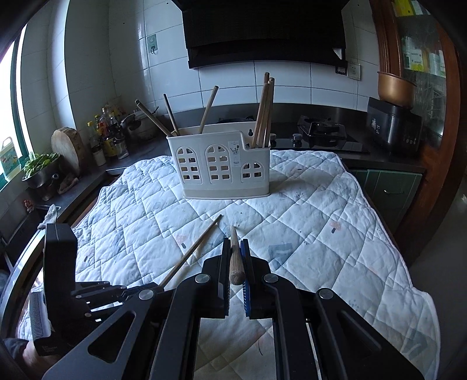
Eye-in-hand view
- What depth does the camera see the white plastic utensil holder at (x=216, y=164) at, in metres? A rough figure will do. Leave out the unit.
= 0.33
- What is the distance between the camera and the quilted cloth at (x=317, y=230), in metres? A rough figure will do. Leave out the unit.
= 0.28
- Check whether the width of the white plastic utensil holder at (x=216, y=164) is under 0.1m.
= Nope.
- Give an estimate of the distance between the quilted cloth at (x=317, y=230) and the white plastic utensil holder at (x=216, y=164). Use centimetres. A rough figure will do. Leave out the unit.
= 22
